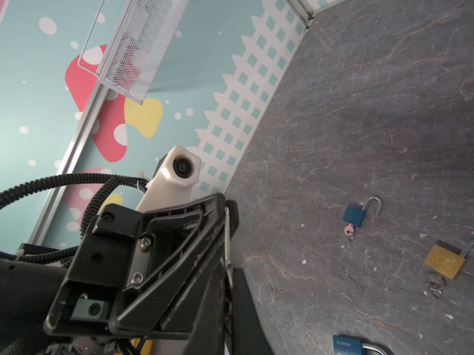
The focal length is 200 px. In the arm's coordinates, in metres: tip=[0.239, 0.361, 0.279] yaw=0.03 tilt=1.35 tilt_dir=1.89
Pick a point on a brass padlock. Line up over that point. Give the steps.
Brass padlock: pixel (444, 261)
Spot straight below the gripper: (417, 325)
Gap right in the picture: about 0.054 m
Gap up in the picture: about 0.046 m
Picture right, in the arm's axes = (cos(yaw), sin(yaw)) = (cos(0.03), sin(0.03)) = (1.000, 0.030)
Picture up, in the arm's axes = (-sin(yaw), cos(yaw)) = (-0.030, 1.000)
Move = gap right * picture right + gap up * picture up = 0.054 * (1.000, 0.030) + 0.046 * (-0.030, 1.000) = (0.053, 0.048) m
Target = tip + move = (0.239, 0.361) + (0.053, 0.048) = (0.292, 0.409) m
Length of the move = sqrt(0.053^2 + 0.048^2) = 0.072 m
Lined up already (within 0.02 m)? 0.072 >= 0.02, so no
